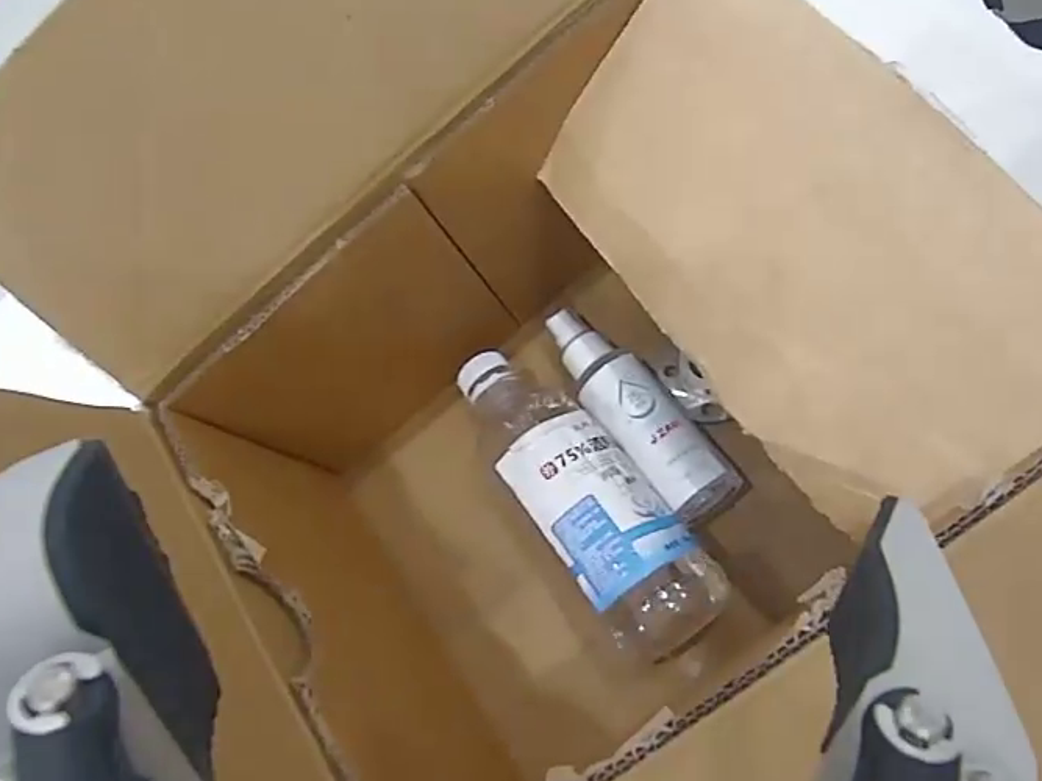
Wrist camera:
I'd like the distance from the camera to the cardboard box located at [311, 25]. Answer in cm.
28.7 cm
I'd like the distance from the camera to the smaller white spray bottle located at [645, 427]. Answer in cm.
37.3 cm
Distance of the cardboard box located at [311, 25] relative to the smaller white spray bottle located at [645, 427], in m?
0.229 m
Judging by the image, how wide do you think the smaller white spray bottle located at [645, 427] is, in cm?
3.8 cm
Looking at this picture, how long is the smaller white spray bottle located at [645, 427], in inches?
5.5 in
